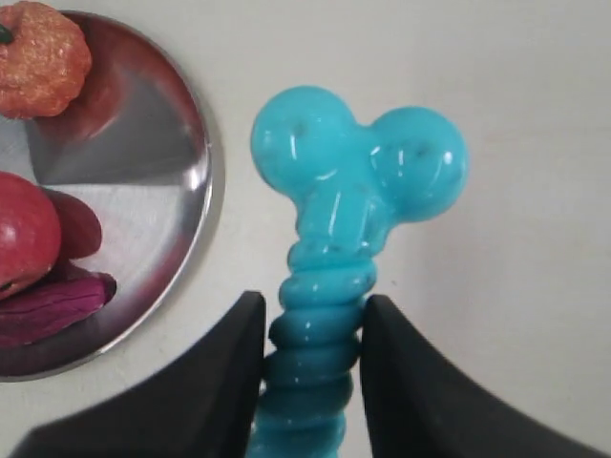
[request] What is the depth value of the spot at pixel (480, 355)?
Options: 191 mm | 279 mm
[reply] 279 mm
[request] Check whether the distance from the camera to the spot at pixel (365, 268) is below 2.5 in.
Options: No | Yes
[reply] No
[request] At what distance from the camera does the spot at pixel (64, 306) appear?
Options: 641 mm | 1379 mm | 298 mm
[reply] 298 mm
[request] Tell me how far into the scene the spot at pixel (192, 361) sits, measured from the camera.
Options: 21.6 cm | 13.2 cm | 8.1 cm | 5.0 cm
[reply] 8.1 cm
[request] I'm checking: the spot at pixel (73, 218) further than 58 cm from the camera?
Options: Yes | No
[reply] No
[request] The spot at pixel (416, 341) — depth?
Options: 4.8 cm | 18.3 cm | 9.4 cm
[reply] 9.4 cm
